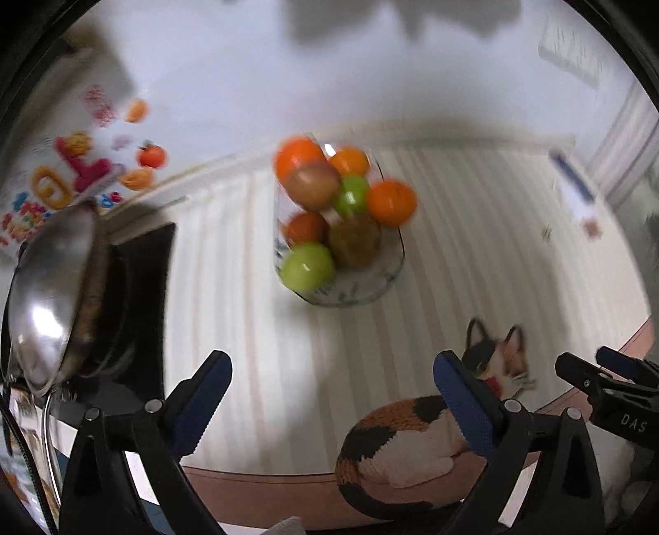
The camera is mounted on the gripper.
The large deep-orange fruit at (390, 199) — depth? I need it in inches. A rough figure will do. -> 11 in
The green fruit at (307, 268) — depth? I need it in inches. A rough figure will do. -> 10 in
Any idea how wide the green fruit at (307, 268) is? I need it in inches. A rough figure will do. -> 2 in
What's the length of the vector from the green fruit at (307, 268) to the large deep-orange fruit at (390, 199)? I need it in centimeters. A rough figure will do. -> 12 cm
